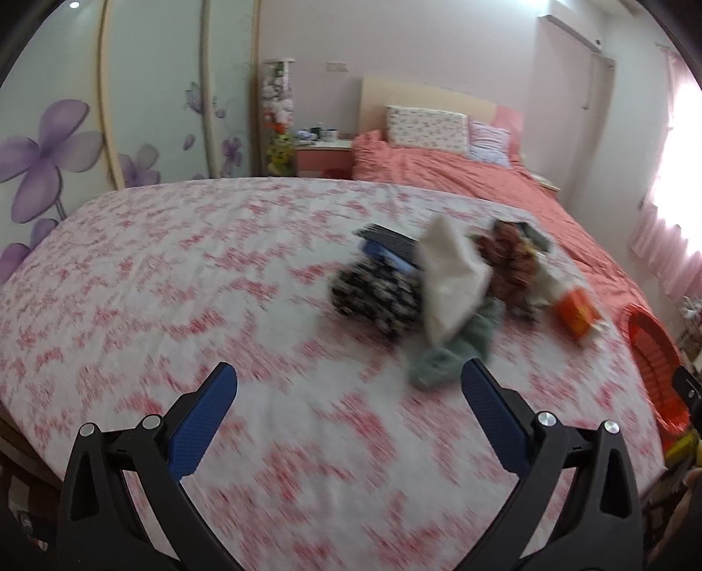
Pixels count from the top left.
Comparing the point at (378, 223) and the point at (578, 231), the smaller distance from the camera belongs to the point at (378, 223).
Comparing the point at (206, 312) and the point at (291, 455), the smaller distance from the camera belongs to the point at (291, 455).
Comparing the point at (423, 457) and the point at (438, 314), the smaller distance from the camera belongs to the point at (423, 457).
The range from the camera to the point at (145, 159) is 0.810 meters.
